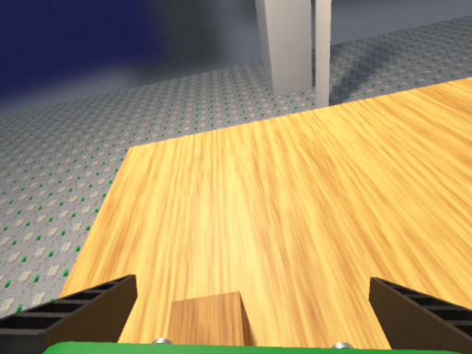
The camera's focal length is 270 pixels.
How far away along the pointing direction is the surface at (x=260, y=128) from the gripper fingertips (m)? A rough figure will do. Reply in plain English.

About 0.45 meters along the axis.

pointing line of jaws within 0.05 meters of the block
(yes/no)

no

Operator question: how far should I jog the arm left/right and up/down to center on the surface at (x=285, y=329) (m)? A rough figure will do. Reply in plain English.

Roughly 0.03 meters to the right and 0.11 meters down.

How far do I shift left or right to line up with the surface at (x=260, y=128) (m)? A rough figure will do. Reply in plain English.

Close to 0.02 meters to the right.

